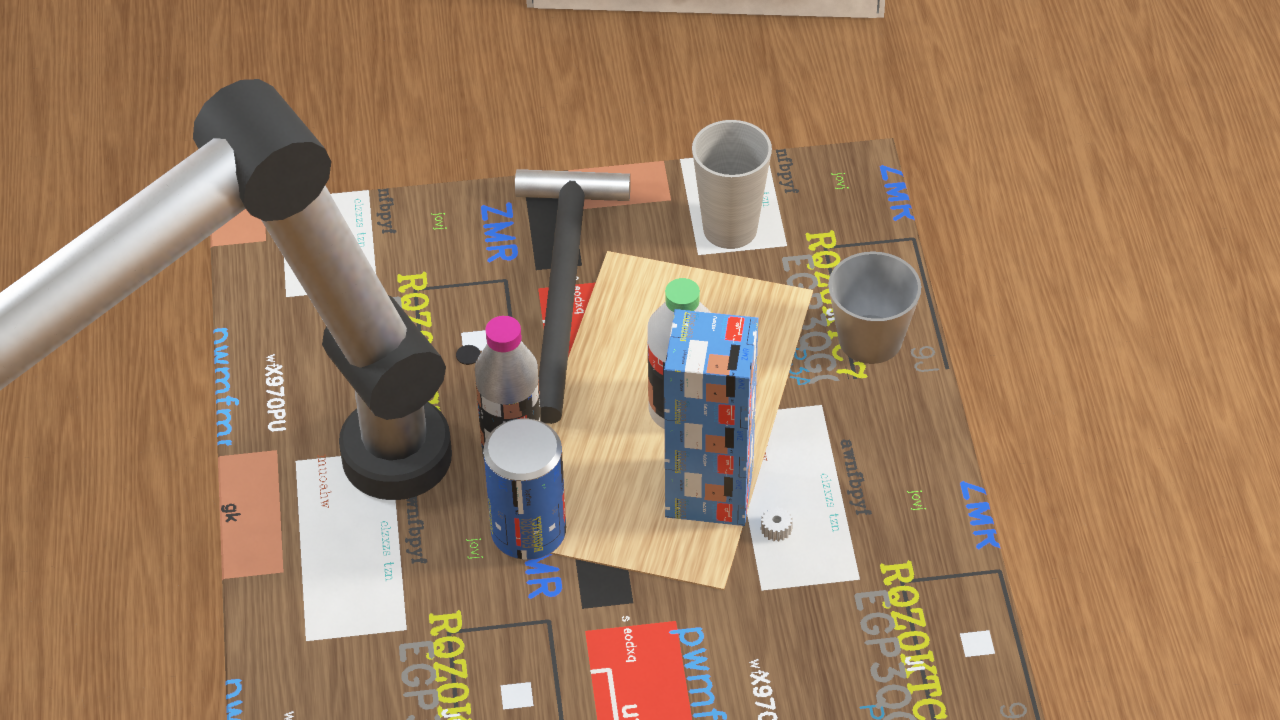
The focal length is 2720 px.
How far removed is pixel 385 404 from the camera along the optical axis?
2303 mm

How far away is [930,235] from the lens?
3.71m

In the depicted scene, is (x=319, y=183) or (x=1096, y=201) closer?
(x=319, y=183)

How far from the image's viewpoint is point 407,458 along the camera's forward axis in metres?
2.39

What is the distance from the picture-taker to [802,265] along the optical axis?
2.58 meters

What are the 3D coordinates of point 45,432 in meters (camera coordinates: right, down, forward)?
(-0.768, 0.094, 3.510)

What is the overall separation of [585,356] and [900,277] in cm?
29.8

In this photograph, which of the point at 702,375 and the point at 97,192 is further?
the point at 97,192

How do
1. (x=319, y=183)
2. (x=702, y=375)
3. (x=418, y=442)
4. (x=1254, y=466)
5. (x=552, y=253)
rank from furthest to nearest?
(x=1254, y=466) > (x=552, y=253) > (x=418, y=442) > (x=702, y=375) > (x=319, y=183)

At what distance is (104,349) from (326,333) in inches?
53.22

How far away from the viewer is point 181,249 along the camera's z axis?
2025mm

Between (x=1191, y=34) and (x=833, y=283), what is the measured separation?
1.66 meters

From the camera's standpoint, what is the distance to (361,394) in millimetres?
2298

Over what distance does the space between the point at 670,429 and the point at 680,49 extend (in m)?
1.74

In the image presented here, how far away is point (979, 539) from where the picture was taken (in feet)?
7.78

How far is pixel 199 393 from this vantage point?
139.70 inches

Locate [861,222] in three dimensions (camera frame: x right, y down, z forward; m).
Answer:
(0.213, -0.132, 2.614)
